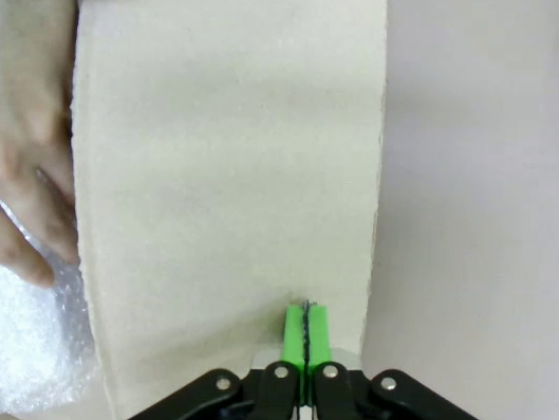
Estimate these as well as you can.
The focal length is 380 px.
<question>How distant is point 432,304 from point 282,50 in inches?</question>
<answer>6.4 inches</answer>
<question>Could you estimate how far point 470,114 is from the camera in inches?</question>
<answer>7.2 inches</answer>
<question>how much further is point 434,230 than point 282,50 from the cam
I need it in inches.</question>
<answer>2.9 inches</answer>
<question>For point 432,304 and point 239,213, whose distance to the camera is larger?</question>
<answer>point 432,304</answer>
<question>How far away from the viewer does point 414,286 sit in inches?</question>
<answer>8.0 inches</answer>
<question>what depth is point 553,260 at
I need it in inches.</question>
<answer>7.5 inches</answer>
